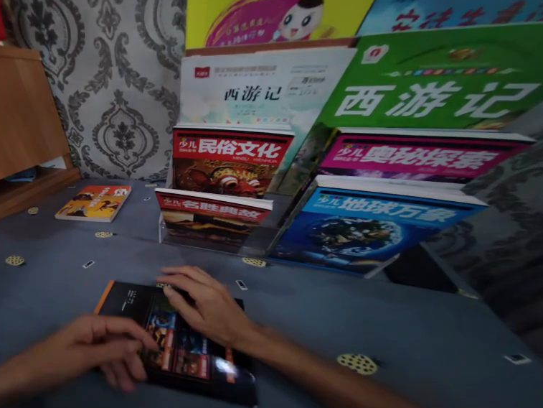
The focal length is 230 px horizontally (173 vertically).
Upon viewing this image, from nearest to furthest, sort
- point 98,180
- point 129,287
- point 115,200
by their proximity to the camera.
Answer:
point 129,287 < point 115,200 < point 98,180

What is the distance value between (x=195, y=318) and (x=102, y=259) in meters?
0.225

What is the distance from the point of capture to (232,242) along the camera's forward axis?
1.444ft

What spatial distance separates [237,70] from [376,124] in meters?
0.184

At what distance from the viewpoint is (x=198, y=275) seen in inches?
10.88

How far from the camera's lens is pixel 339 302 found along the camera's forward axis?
41.2cm

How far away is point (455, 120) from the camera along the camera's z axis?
1.258ft

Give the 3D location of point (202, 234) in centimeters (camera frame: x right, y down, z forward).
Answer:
(-11.4, 7.2, 41.8)

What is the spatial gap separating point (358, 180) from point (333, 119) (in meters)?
0.102

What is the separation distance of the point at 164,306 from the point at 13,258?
31.2cm

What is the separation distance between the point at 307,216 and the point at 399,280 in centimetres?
23.9

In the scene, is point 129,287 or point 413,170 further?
point 413,170

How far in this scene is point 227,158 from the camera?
338mm

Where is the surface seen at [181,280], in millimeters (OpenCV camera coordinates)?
(-99, 126, 264)

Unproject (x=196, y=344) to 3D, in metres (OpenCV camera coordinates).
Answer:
(-0.078, 0.226, 0.254)

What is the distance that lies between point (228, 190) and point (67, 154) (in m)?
0.615

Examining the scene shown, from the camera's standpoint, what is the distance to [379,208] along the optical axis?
1.233 ft

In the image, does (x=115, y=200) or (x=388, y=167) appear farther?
(x=115, y=200)

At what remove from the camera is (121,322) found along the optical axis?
0.182 meters

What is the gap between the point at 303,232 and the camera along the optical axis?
40.7 centimetres

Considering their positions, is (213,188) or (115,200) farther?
(115,200)

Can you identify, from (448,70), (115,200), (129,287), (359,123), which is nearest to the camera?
(129,287)

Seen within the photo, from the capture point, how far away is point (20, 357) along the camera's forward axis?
10.7 cm
